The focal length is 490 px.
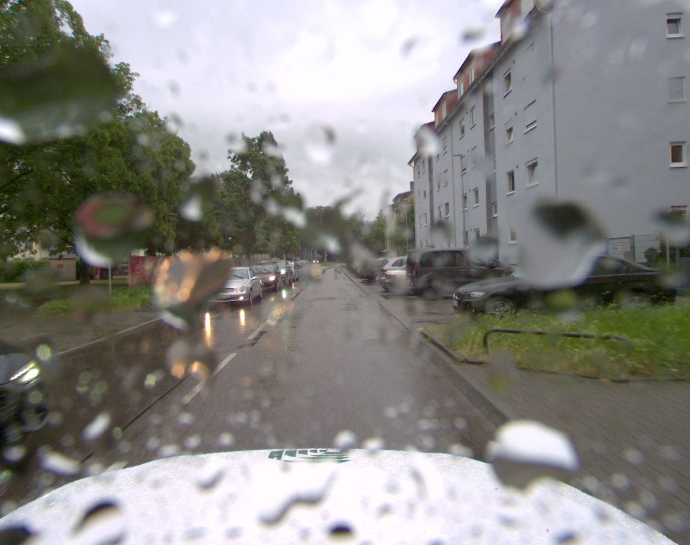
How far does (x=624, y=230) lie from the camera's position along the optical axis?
2224cm

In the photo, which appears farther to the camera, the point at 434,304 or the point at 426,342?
the point at 434,304

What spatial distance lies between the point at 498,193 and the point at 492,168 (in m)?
2.30

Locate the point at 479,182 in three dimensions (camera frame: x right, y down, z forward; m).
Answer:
(8.84, -5.94, 33.68)

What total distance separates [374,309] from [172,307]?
7.67m

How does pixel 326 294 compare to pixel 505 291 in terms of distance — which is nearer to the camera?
pixel 505 291

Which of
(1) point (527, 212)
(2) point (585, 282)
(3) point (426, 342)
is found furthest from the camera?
(1) point (527, 212)

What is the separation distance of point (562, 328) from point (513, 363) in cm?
86

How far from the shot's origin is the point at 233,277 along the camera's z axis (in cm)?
1698

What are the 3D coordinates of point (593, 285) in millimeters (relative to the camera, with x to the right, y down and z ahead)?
(5063, 267, 10622)

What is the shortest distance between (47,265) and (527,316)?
128 feet

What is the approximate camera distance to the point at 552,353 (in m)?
6.66

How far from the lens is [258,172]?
3860cm

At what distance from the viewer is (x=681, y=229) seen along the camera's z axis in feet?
53.2

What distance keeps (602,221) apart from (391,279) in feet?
32.4

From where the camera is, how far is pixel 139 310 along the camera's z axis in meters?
16.7

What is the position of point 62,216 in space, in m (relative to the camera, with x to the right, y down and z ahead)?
(-9.56, -1.85, 15.67)

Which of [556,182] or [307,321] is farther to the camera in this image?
[556,182]

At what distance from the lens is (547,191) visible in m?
23.4

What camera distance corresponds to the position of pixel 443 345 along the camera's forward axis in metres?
8.07

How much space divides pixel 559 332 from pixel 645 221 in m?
18.3

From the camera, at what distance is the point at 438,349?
7.87 metres

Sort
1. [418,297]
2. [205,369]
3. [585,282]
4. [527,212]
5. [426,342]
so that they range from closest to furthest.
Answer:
[205,369] → [426,342] → [585,282] → [418,297] → [527,212]
